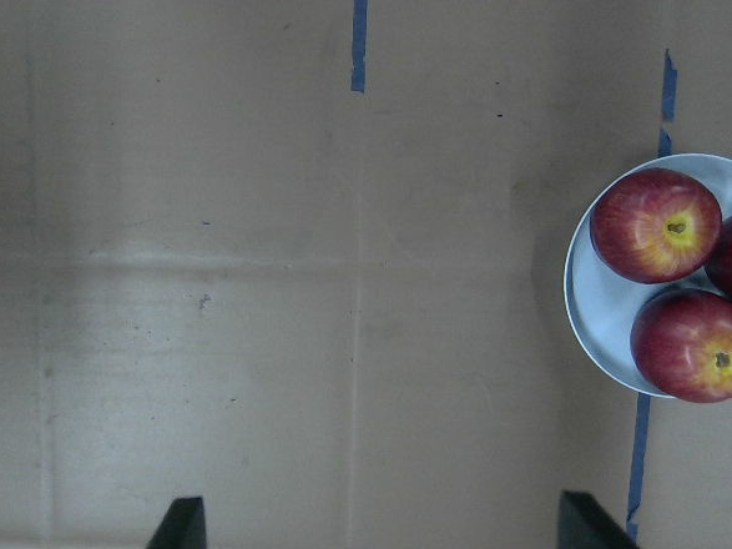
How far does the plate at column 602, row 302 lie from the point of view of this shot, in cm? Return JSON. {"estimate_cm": 44.7}
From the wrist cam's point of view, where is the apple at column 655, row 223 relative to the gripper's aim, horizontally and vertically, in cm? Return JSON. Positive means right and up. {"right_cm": 19.7, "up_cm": 8.7}
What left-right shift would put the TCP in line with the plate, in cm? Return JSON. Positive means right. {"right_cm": 19.4}
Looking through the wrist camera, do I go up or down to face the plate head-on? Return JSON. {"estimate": "up"}
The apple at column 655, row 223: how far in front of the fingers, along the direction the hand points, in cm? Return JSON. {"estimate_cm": 22.6}
